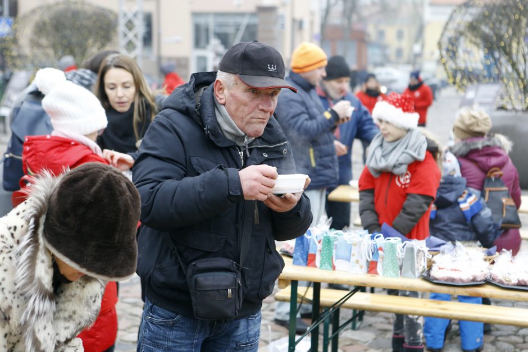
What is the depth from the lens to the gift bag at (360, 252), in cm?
400.4
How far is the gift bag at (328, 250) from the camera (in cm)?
407.0
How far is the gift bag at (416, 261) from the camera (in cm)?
394.7
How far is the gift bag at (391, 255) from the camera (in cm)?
395.1
